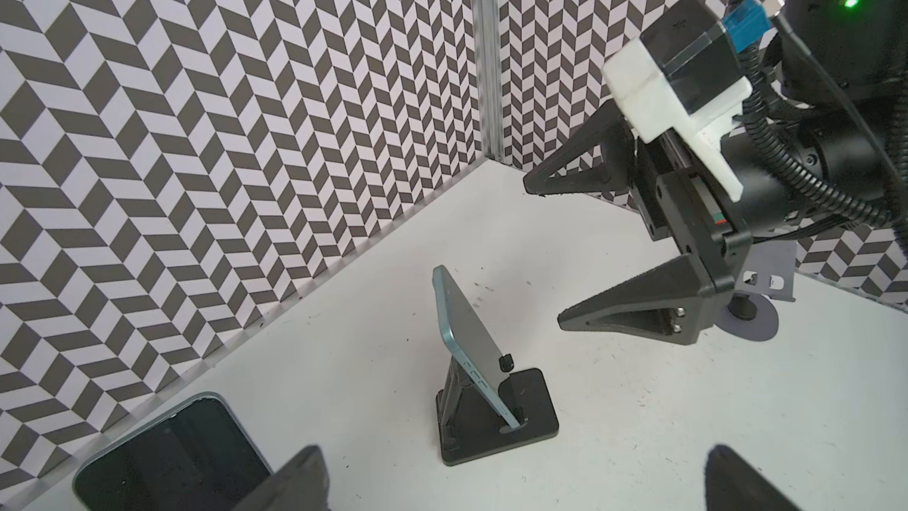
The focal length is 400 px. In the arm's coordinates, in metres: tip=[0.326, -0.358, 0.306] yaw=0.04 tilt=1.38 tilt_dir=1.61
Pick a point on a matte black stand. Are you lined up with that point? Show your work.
Matte black stand: pixel (539, 406)
Spot straight below the gripper: below the picture
Error right in the picture ≈ 0.024 m
Error up in the picture ≈ 0.175 m
Picture right, in the arm's axes = (cos(yaw), sin(yaw)) = (cos(0.04), sin(0.04)) = (0.999, 0.040)
Picture up, in the arm's axes = (-sin(yaw), cos(yaw)) = (-0.040, 0.999)
Move = error right × picture right + error up × picture up = 0.024 × (0.999, 0.040) + 0.175 × (-0.040, 0.999) = (0.017, 0.176) m
Goal = tip + move = (0.326, -0.358) + (0.017, 0.176) = (0.343, -0.182) m
Length of the move = √(0.017² + 0.176²) = 0.177 m
Lined up (within 0.02 m)? 0.177 ≥ 0.02, so no
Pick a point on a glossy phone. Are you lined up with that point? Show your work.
Glossy phone: pixel (468, 341)
Spot straight below the gripper: below the picture
Error right in the picture ≈ -0.031 m
Error up in the picture ≈ 0.145 m
Picture right, in the arm's axes = (cos(yaw), sin(yaw)) = (cos(0.04), sin(0.04)) = (0.999, 0.040)
Picture up, in the arm's axes = (-sin(yaw), cos(yaw)) = (-0.040, 0.999)
Move = error right × picture right + error up × picture up = -0.031 × (0.999, 0.040) + 0.145 × (-0.040, 0.999) = (-0.037, 0.144) m
Goal = tip + move = (0.326, -0.358) + (-0.037, 0.144) = (0.289, -0.214) m
Length of the move = √((-0.037)² + 0.144²) = 0.149 m
Lined up (within 0.02 m)? 0.149 ≥ 0.02, so no
